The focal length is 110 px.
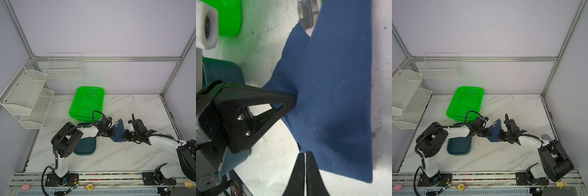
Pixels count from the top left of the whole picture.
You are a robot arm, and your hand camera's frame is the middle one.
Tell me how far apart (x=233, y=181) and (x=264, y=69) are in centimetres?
40.7

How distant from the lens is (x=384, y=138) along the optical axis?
87 millimetres

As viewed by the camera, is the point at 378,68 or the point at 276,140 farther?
the point at 276,140

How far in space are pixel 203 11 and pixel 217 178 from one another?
5.15 inches

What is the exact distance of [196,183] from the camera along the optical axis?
99 mm

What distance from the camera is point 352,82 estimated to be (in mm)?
89

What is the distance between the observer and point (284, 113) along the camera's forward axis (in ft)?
0.463

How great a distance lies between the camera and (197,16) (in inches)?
3.48

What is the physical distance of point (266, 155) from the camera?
0.230 metres

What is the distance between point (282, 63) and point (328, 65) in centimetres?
7.4

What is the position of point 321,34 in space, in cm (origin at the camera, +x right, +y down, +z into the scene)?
(2.7, -5.8, 10.3)

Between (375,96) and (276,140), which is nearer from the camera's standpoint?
(375,96)

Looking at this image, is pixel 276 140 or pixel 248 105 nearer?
pixel 248 105

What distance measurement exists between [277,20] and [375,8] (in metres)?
0.121

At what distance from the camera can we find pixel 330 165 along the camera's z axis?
11.5cm

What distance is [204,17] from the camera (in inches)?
3.70

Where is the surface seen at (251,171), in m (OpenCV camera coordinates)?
(-0.106, 0.174, 0.296)
